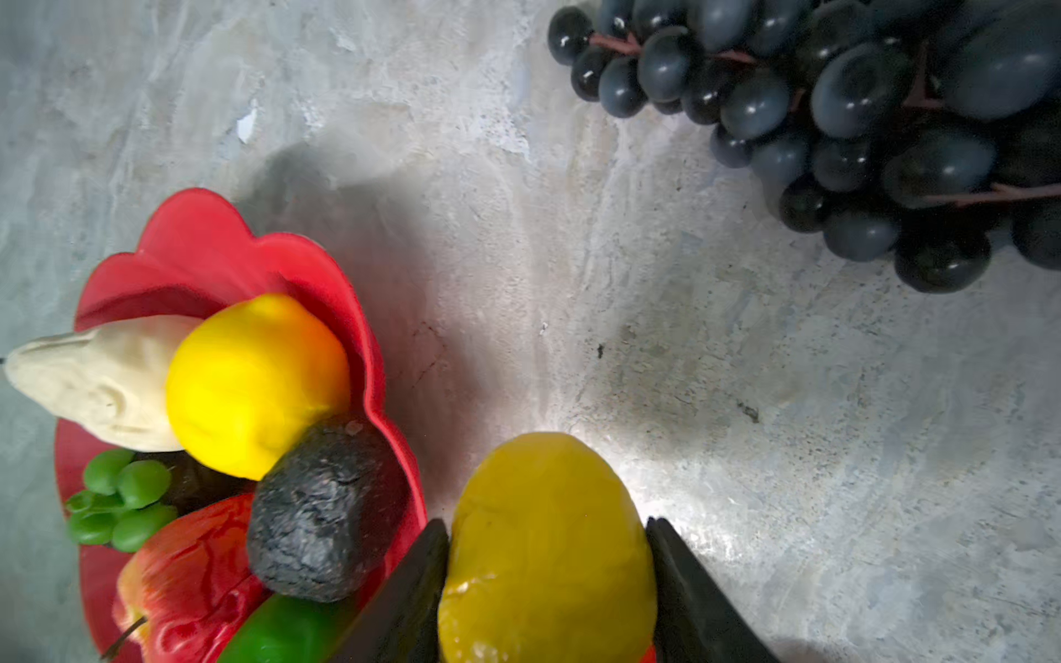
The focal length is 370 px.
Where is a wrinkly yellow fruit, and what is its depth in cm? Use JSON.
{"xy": [550, 583], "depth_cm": 7.3}
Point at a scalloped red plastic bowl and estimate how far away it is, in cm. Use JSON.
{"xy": [200, 266], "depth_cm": 19.0}
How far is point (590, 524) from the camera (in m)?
0.078
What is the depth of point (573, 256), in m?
0.161
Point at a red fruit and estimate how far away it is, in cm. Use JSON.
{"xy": [189, 585], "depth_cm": 15.6}
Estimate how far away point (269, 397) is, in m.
0.152
